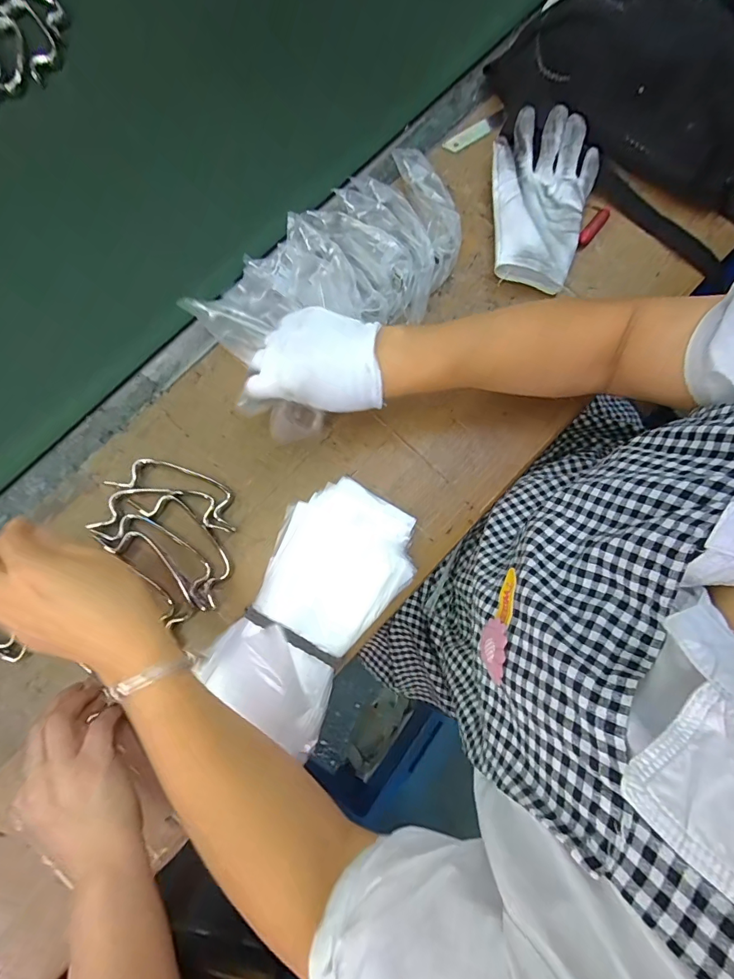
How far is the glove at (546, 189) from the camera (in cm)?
45.1
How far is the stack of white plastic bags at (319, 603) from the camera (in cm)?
39.2
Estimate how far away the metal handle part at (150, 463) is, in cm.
41.4
